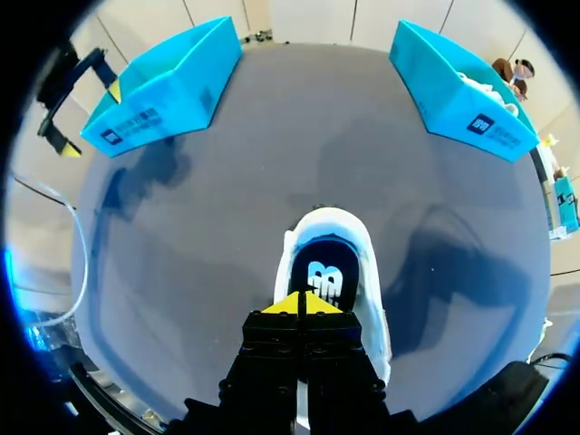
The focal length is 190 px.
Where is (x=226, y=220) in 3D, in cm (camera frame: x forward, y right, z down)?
(24.8, -10.6, -0.3)

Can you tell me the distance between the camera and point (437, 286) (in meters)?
0.219

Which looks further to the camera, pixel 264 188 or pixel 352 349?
pixel 264 188

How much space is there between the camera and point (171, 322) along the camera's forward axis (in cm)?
21.6

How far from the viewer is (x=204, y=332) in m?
0.214

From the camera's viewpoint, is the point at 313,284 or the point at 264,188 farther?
the point at 264,188

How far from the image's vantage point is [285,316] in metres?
0.083

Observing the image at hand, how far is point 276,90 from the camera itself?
0.302 meters

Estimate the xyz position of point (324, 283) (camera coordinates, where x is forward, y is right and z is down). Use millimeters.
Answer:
(146, 17, 48)

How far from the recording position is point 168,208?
0.256 m

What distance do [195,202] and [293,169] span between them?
0.156 m

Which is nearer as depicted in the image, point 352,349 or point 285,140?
point 352,349

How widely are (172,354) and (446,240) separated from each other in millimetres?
478

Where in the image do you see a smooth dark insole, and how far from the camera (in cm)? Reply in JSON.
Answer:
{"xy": [327, 276], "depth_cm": 14.5}

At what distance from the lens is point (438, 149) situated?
0.268 metres

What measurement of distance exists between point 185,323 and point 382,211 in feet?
1.085

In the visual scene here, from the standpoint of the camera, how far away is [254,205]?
252 mm

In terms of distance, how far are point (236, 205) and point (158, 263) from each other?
0.168m
